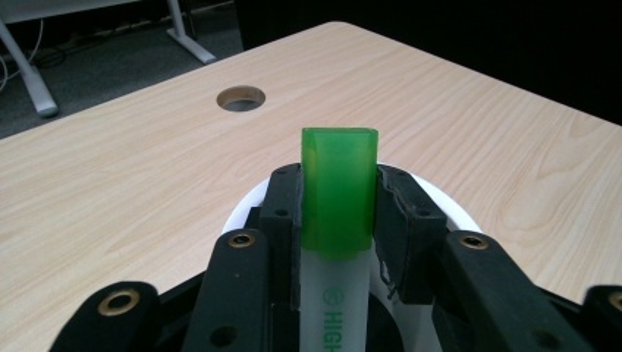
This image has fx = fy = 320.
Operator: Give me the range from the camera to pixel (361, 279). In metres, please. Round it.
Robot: It's about 0.10 m away.
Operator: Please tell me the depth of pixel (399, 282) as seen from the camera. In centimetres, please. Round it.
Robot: It's 8 cm away.
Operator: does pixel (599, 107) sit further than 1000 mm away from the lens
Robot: no
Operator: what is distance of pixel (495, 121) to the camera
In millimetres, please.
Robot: It's roughly 319 mm from the lens.
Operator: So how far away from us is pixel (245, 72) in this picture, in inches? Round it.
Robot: I'd say 14 in.
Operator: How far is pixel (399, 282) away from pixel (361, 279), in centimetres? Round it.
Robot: They're about 2 cm apart.
